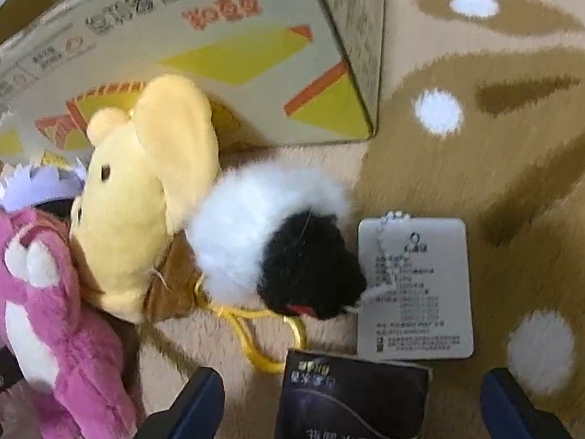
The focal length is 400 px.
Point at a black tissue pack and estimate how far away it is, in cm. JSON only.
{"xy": [348, 423], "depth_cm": 11.3}
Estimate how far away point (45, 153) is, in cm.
17.5
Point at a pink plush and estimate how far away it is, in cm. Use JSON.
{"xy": [66, 350], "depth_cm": 12.8}
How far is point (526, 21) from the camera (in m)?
0.164
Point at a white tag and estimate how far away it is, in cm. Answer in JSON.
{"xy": [416, 306], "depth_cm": 13.7}
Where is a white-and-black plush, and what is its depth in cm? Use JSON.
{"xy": [266, 231], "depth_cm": 11.4}
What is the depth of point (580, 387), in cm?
11.4
